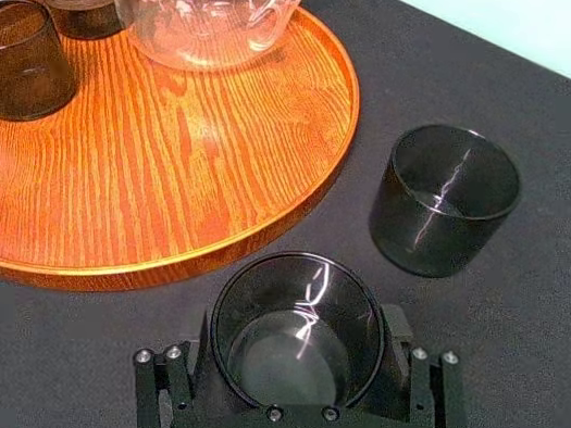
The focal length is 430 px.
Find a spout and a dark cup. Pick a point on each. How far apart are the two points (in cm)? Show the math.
Spout: pixel (268, 24), depth ≈ 31.2 cm
Dark cup: pixel (448, 190), depth ≈ 26.4 cm
Difference in the image plane ≈ 16.6 cm
Depth difference = 31.2 - 26.4 = 4.8 cm
Straight-line distance = √(difference in the image plane² + depth difference²) = √(16.6² + 4.8²) = 17.3 cm
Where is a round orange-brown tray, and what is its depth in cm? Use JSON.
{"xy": [169, 172], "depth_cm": 27.7}
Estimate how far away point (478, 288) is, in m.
0.235
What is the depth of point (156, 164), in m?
0.281
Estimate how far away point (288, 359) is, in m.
0.190
